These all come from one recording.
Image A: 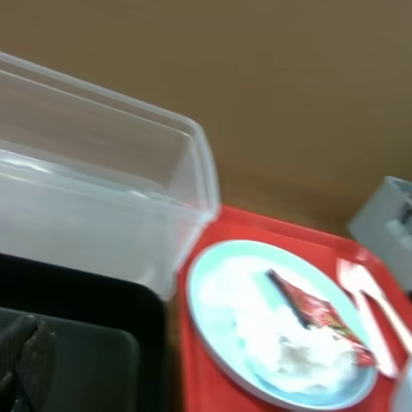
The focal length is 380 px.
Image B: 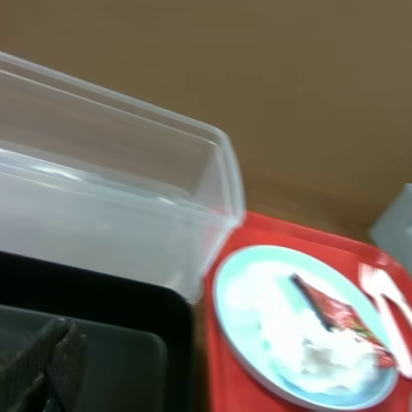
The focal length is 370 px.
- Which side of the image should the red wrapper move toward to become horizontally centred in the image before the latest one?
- left
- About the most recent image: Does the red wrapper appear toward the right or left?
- right
